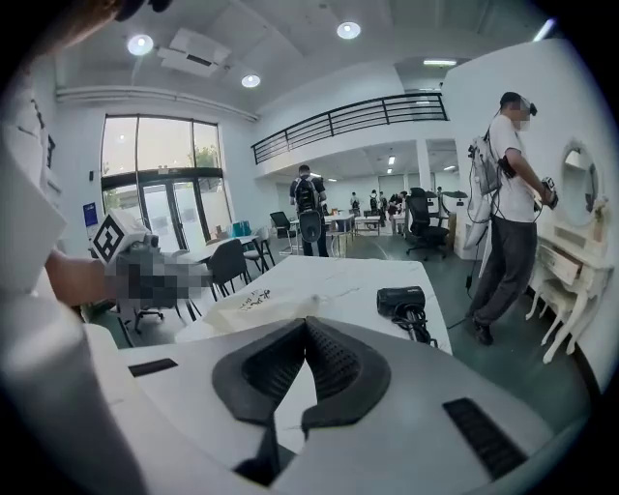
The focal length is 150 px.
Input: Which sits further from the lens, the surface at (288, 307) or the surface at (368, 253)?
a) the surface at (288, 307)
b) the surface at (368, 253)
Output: b) the surface at (368, 253)
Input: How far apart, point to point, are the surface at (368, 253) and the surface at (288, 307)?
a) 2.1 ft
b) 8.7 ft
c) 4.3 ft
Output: b) 8.7 ft
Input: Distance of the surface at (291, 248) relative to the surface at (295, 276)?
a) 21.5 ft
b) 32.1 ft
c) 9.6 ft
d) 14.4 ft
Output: c) 9.6 ft
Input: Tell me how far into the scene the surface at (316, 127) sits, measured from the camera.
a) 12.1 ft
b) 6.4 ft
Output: a) 12.1 ft
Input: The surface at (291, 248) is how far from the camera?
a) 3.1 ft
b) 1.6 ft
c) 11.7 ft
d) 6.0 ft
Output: c) 11.7 ft
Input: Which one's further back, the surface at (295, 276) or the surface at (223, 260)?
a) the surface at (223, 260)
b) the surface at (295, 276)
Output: a) the surface at (223, 260)
